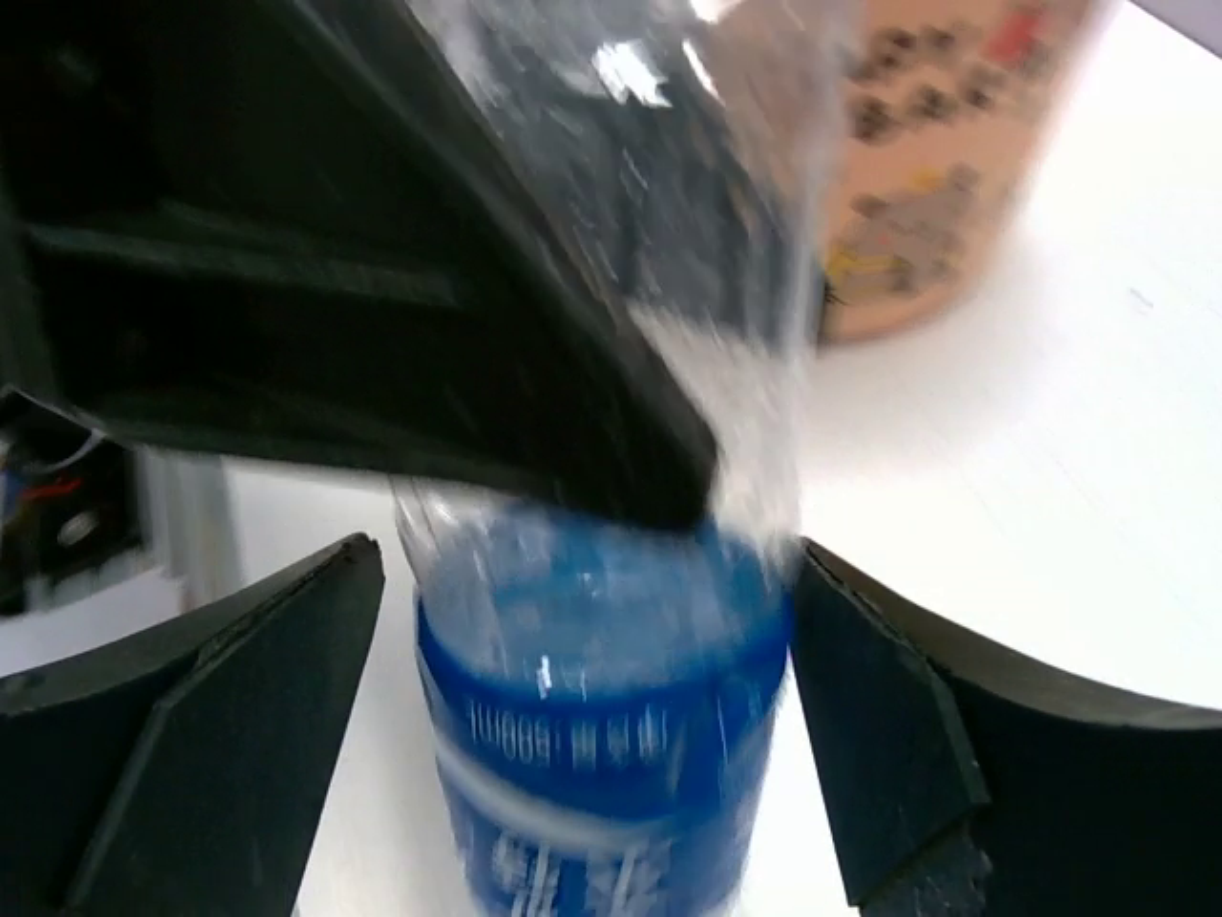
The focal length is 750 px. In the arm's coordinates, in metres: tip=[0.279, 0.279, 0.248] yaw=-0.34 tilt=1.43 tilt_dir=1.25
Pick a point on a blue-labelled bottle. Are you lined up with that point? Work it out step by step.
Blue-labelled bottle: at (604, 660)
Where the gripper would land if it went straight down: (579, 552)
Error right in the picture ~ 0.009 m
Error up in the picture ~ -0.029 m
Picture right, in the arm's axes = (cos(yaw), sin(yaw)) = (cos(-0.34), sin(-0.34)) = (0.943, -0.333)
Picture up, in the arm's axes = (-sin(yaw), cos(yaw)) = (0.333, 0.943)
Move = error right * picture right + error up * picture up = 0.009 * (0.943, -0.333) + (-0.029) * (0.333, 0.943) = (-0.001, -0.030) m
Goal = tip + move = (0.279, 0.279) + (-0.001, -0.030) = (0.278, 0.249) m
Length of the move = sqrt((-0.001)**2 + (-0.030)**2) = 0.030 m
Lined up (within 0.02 m)? 0.030 >= 0.02, so no
